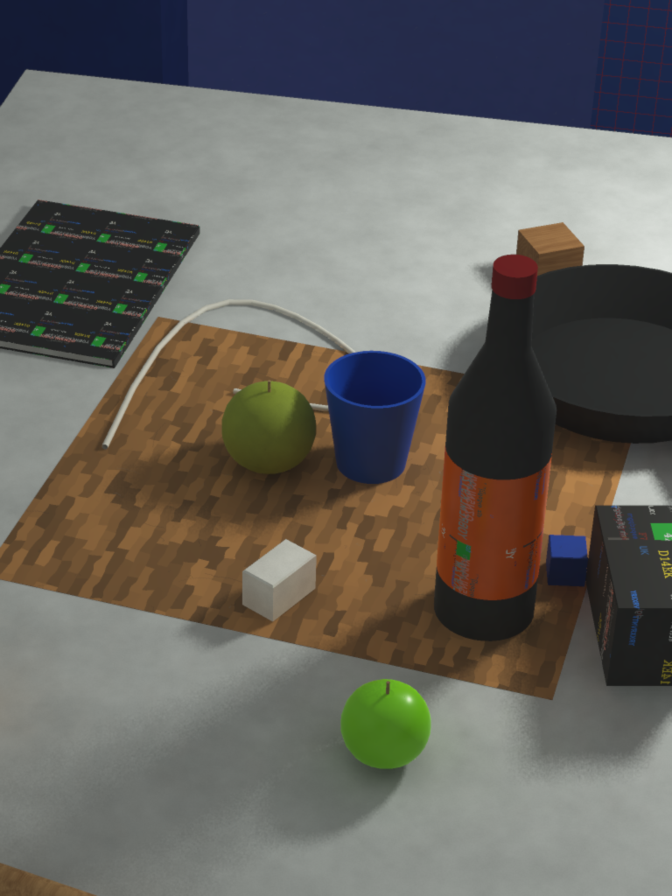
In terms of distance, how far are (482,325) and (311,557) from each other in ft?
1.347

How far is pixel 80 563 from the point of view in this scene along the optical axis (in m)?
1.579

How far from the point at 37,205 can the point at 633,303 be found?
587 millimetres

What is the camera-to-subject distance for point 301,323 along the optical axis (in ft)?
6.111

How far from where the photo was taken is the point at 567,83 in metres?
4.269

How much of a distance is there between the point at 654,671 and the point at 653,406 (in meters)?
0.351

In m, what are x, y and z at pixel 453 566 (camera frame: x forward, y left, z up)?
(1.493, -0.086, -0.086)

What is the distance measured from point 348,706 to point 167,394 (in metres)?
0.458

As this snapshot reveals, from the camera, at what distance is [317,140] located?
7.044ft

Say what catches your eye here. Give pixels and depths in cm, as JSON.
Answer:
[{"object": "bottle", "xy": [496, 471], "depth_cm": 142.7}, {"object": "book", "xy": [85, 280], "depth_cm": 189.4}]

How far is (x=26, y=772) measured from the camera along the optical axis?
139.9cm

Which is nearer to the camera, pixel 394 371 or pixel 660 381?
pixel 394 371

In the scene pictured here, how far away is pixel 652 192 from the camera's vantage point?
207.6 cm

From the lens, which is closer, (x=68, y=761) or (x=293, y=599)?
(x=68, y=761)

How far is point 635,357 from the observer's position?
1.824 meters

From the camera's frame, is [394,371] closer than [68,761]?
No

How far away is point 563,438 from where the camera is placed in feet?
5.671

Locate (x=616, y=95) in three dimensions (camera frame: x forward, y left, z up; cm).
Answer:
(286.2, -39.1, 49.1)
